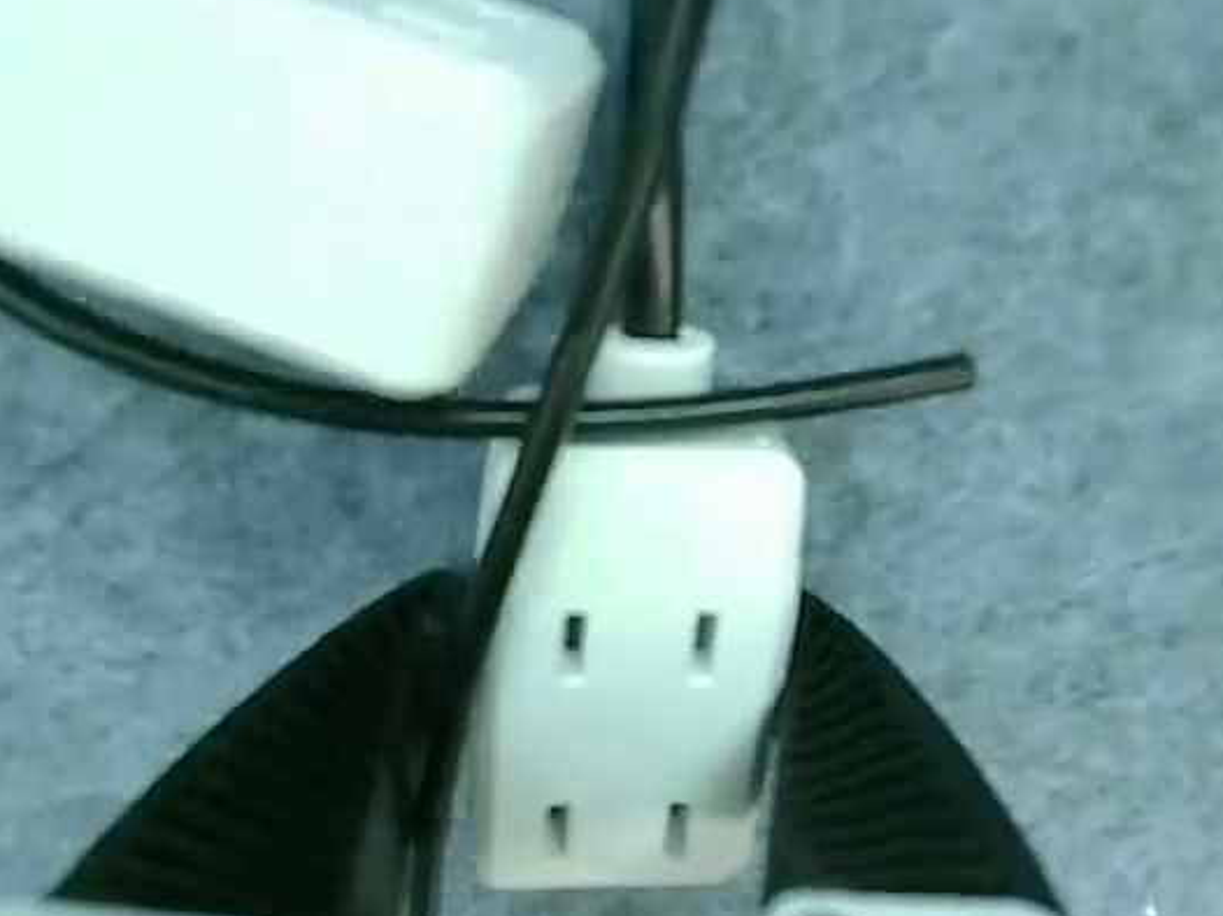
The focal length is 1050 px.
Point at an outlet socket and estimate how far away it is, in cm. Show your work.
Pixel: (633, 645)
Edges: (496, 633), (779, 688)
Span in pixels = √((779 - 496)² + (688 - 633)²) = 288 px
Physical span ≈ 2.9 cm
Distance from the camera = focal length × physical span / span in pixels = 1050 × 2.9 / 288 = 10.6 cm
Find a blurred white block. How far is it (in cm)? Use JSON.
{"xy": [205, 131], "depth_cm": 6.9}
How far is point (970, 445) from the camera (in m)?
0.110
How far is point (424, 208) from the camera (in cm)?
7.0
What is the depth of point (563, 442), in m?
0.098
